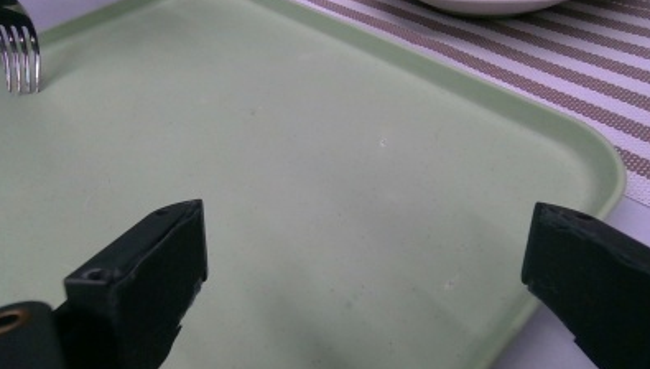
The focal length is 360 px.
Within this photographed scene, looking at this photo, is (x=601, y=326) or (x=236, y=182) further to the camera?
(x=236, y=182)

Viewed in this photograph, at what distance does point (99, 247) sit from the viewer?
0.160m

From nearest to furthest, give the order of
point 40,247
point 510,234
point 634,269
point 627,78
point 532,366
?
1. point 634,269
2. point 532,366
3. point 510,234
4. point 40,247
5. point 627,78

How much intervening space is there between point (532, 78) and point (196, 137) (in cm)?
19.2

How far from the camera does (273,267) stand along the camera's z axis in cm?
14.3

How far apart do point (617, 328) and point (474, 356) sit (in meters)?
0.055

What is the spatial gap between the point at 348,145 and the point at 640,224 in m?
0.125

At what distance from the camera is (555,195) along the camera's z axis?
5.76 inches

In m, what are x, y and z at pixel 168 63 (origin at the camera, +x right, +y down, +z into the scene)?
(-0.112, -0.087, 0.258)

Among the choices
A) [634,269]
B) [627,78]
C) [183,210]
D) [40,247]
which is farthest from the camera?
[627,78]

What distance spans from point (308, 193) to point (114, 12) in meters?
0.279

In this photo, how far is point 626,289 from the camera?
0.207ft

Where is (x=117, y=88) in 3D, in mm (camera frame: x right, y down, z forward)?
(-142, -66, 245)

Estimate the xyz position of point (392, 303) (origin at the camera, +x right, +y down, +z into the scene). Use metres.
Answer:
(0.024, 0.042, 0.127)

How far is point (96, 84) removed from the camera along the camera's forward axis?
252 mm

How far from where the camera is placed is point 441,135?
177 millimetres

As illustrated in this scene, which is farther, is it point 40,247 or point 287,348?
point 40,247

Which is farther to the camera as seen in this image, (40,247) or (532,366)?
(40,247)

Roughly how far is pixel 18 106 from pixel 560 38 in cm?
36.0

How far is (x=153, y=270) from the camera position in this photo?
0.220ft

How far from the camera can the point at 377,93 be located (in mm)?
204

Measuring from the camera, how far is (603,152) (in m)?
0.148

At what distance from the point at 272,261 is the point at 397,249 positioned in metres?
0.050
